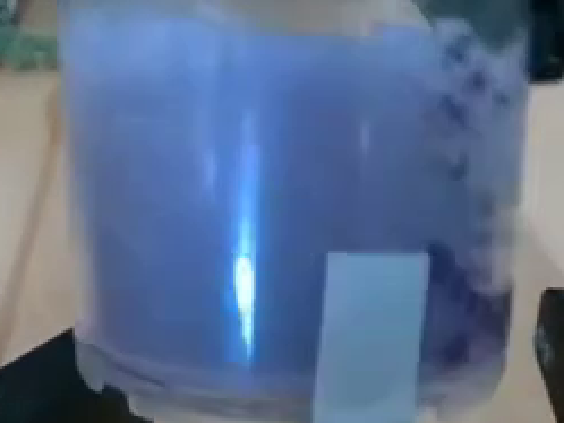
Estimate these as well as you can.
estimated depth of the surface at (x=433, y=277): 2.6 in
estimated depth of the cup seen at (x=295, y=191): 2.5 in
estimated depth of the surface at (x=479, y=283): 2.8 in
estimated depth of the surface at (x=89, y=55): 2.7 in
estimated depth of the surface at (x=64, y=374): 3.0 in
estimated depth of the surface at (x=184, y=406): 2.7 in
